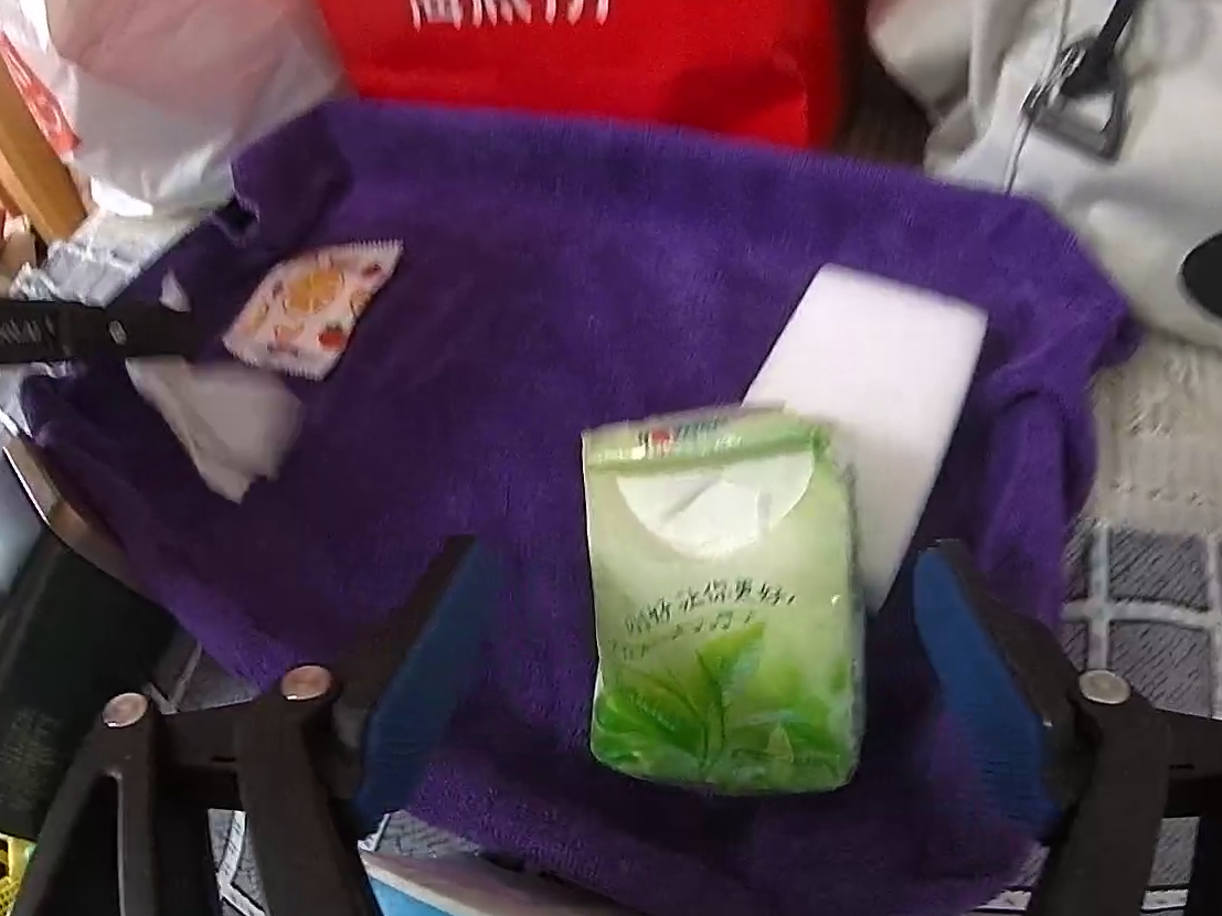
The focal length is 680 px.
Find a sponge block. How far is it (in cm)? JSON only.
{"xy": [869, 358], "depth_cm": 16.0}
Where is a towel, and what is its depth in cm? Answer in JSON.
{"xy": [582, 302], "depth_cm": 22.5}
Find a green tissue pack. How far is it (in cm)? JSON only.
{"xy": [725, 611], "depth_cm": 12.0}
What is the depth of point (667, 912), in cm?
9.0
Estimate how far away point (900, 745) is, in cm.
12.7
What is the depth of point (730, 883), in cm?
9.9
